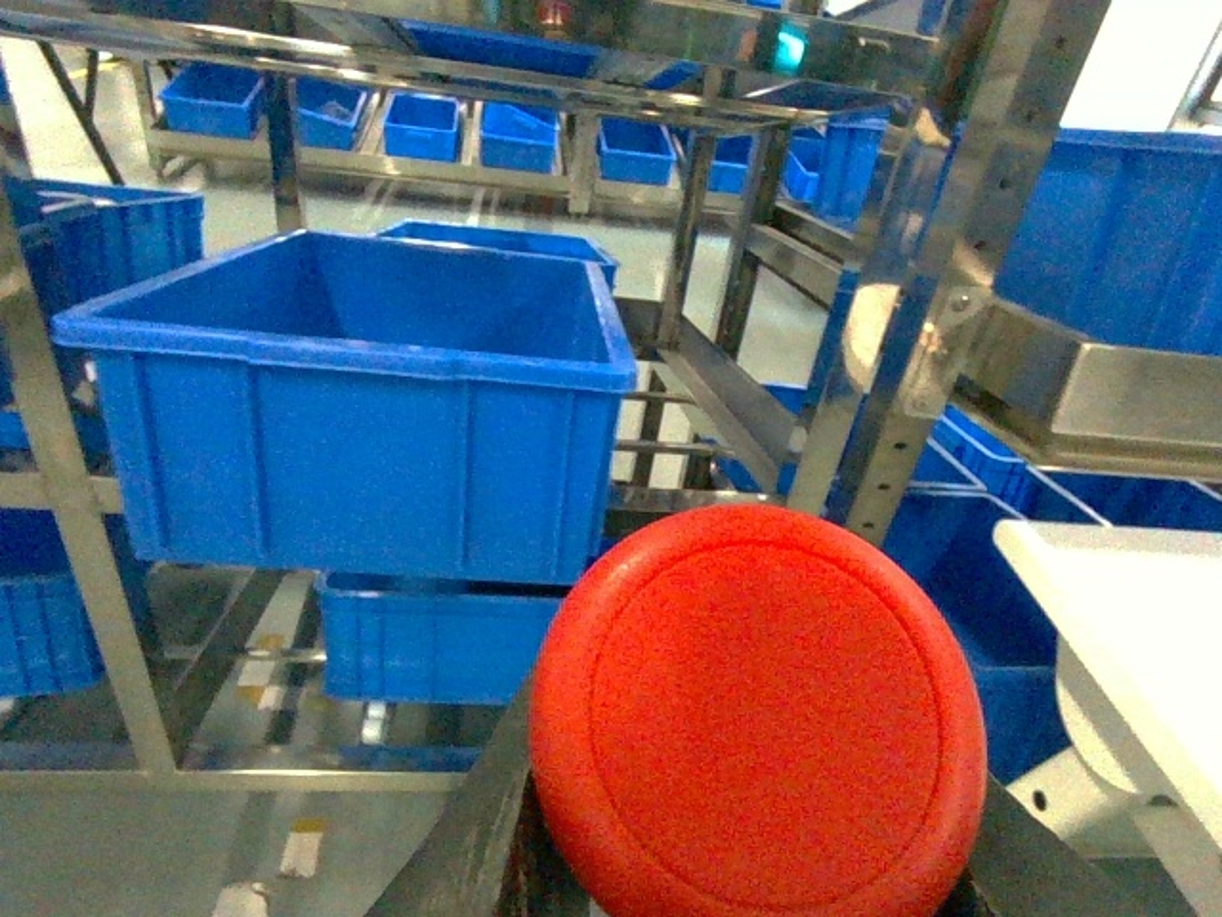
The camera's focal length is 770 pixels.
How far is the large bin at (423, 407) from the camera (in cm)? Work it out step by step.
Actual span ≈ 32.5 cm
Edge pixels: (99, 387), (616, 420)
Apparent span = sqrt((616 - 99)^2 + (420 - 387)^2) = 518 px
Distance = focal length * actual span / apparent span = 770 * 32.5 / 518 = 48.3 cm
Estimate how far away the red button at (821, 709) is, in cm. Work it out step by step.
Actual span ≈ 3.9 cm
Edge pixels: (529, 709), (980, 709)
Apparent span = 980 - 529 = 451 px
Distance = focal length * actual span / apparent span = 770 * 3.9 / 451 = 6.7 cm
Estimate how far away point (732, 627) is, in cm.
6.6
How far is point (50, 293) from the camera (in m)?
0.578
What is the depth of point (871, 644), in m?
0.066
